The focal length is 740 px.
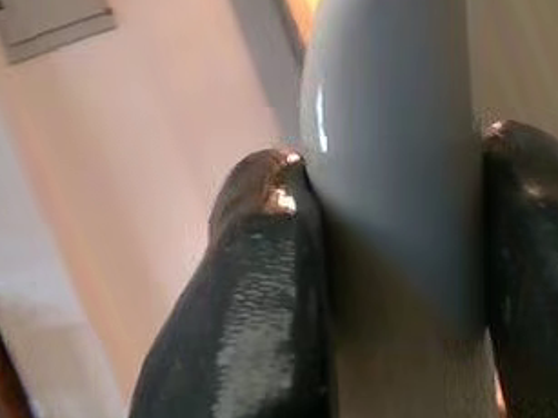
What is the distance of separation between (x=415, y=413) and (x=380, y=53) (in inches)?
1.76

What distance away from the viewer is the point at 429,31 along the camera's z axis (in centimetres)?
7.4

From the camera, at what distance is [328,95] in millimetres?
77

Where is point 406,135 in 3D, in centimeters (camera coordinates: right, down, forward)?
(1.3, -0.8, 7.6)

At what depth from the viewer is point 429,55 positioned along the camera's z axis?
7.5 cm

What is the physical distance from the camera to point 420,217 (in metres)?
0.079

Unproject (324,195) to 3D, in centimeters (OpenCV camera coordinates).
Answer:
(0.5, -0.2, 8.1)

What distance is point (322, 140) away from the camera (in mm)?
79

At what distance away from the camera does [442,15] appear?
7.3cm

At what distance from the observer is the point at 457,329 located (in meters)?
0.085

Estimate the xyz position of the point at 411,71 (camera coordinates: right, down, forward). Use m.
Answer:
(0.014, -0.014, 0.075)

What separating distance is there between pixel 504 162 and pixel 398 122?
1.5cm

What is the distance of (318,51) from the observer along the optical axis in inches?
3.06

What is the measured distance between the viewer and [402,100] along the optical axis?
0.076 m

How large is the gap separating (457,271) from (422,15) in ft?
0.094
